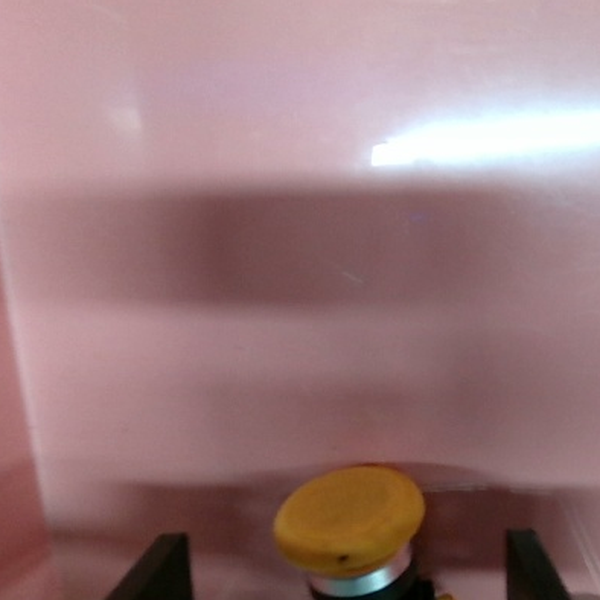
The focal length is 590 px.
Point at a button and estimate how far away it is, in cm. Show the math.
Location: (349, 520)
Endpoints: (278, 546), (424, 498)
Size in the image = √((424 - 278)² + (546 - 498)²) = 154 px
Actual size ≈ 4.0 cm
Depth = focal length · actual size / size in the image = 590 · 4.0 / 154 = 15.3 cm
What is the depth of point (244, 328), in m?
0.162
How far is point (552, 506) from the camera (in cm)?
16.9
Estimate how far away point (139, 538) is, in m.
0.183
